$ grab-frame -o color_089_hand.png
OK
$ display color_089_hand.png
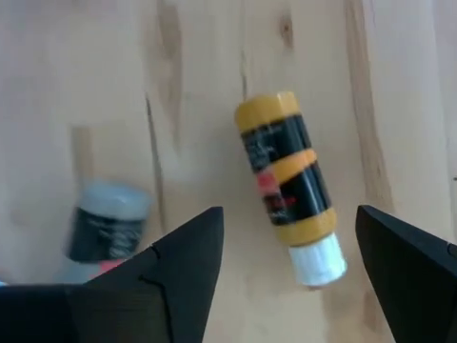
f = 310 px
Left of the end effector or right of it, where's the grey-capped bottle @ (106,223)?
Left.
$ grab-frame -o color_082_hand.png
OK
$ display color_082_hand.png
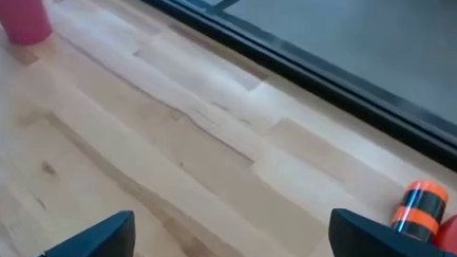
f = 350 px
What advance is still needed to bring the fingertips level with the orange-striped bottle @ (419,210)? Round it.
16 centimeters.
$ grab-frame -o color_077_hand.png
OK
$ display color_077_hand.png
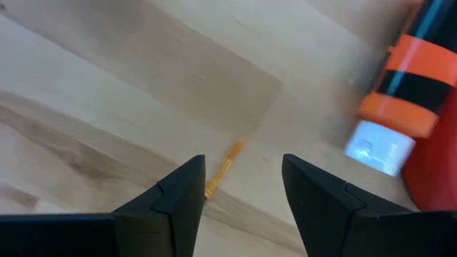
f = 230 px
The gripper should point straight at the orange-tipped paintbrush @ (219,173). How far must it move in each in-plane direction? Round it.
Left: 2 centimeters, down: 2 centimeters.
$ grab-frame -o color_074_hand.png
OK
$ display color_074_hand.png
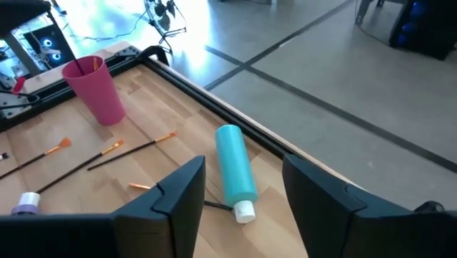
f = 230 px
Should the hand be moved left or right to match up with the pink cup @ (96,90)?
Left.
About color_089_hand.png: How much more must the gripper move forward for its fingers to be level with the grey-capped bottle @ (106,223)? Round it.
3 centimeters.
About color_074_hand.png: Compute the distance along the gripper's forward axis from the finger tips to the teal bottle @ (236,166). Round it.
22 centimeters.
